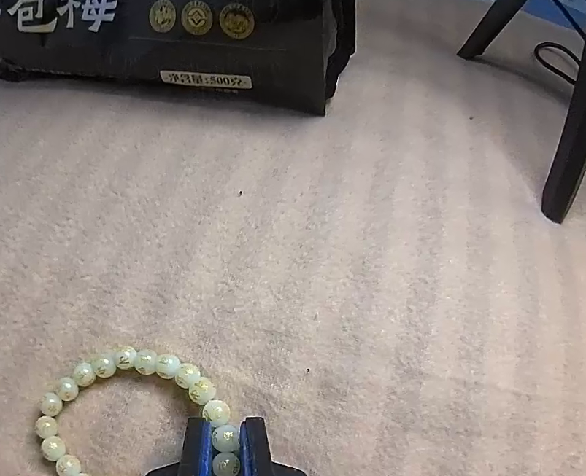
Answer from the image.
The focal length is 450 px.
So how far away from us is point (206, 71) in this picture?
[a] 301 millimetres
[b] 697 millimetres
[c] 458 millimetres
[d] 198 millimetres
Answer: [d]
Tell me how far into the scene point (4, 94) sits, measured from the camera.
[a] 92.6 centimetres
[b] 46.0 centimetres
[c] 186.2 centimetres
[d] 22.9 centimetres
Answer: [d]
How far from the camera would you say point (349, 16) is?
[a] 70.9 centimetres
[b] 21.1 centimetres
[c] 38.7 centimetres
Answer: [b]
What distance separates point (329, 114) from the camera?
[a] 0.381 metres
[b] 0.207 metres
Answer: [b]
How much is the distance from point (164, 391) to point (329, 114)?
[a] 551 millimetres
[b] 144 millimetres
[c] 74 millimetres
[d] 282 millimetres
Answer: [b]
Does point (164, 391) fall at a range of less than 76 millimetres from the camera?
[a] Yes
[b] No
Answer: [b]
